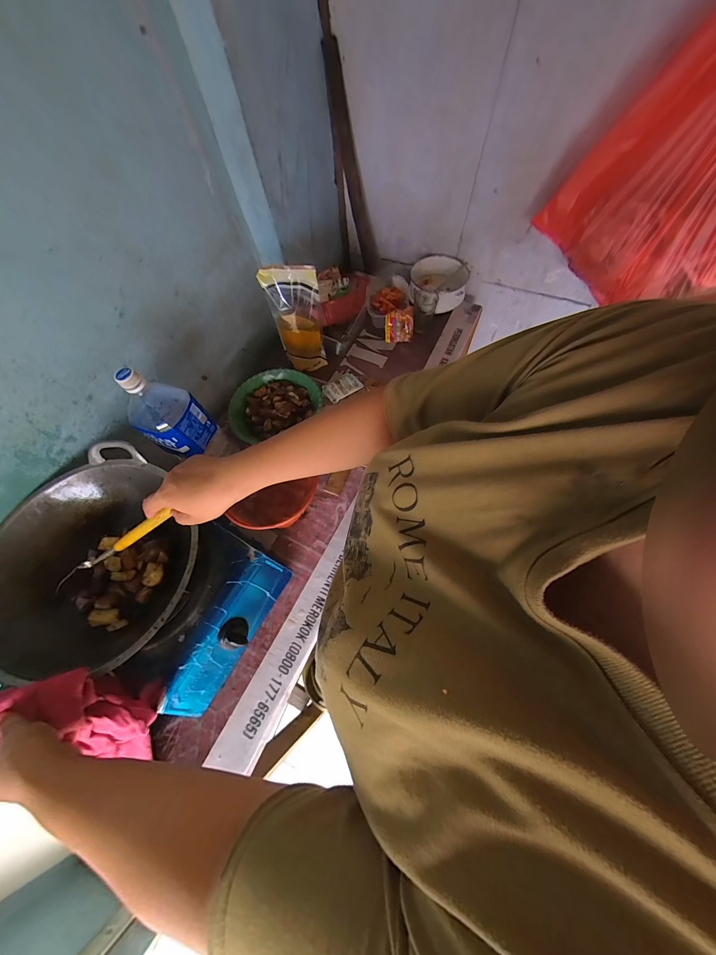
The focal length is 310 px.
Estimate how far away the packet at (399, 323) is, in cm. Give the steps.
Opposite edges: (398, 309), (398, 343)
Physical size: about 9.7 cm
Apparent size = 343 - 309 = 34 px
Depth = focal length * physical size / apparent size = 310 * 9.7 / 34 = 88.4 cm
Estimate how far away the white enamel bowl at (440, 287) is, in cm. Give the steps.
Opposite edges: (439, 255), (439, 314)
Physical size: about 17.8 cm
Apparent size = 314 - 255 = 59 px
Depth = focal length * physical size / apparent size = 310 * 17.8 / 59 = 93.5 cm
